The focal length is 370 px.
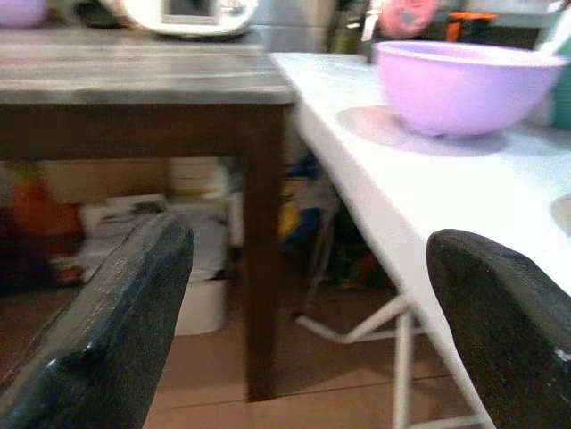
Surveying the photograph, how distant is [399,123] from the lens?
1.086 ft

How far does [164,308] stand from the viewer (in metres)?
0.078

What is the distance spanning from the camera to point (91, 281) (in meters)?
0.066

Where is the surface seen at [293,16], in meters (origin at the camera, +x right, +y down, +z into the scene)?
(0.014, -0.544, 1.006)

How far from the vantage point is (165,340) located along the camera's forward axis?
0.264 ft

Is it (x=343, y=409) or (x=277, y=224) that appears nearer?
(x=277, y=224)

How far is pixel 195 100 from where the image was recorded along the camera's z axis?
41.0 cm

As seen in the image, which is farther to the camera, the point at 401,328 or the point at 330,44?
the point at 330,44

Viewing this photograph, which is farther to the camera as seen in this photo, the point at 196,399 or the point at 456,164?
the point at 196,399

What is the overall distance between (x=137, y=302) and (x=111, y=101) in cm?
39.6

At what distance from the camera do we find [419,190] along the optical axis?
0.718 feet

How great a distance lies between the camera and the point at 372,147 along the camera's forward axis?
0.915ft

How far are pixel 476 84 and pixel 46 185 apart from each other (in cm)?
99.9

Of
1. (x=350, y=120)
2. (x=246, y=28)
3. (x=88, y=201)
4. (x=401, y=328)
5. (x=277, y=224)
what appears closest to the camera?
(x=350, y=120)

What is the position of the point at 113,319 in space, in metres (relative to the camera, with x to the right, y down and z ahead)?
(-0.028, 0.017, 0.059)

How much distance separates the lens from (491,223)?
0.620 feet

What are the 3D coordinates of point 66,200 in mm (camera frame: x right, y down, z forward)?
(-582, -32, 948)

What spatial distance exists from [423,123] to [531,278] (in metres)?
0.241

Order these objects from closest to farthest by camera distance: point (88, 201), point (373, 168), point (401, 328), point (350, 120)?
point (373, 168)
point (350, 120)
point (401, 328)
point (88, 201)

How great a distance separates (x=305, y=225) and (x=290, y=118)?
482mm

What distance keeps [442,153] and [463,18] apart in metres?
0.545

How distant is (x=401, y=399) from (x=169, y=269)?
0.695 metres

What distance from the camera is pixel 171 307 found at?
0.083 m
